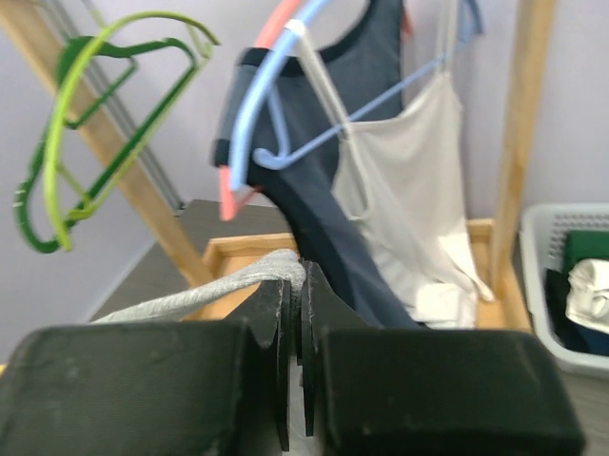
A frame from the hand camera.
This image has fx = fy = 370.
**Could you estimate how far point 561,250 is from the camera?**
That's 59.1 centimetres.

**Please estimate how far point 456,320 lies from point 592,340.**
Roughly 16.1 centimetres.

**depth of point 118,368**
Close to 3.2 centimetres.

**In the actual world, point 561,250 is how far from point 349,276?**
approx 43.9 centimetres

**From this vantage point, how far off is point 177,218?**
Roughly 97.8 centimetres.

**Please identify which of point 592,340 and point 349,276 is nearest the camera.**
Point 349,276 is closest.

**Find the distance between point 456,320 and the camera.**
It's roughly 49.8 centimetres from the lens.

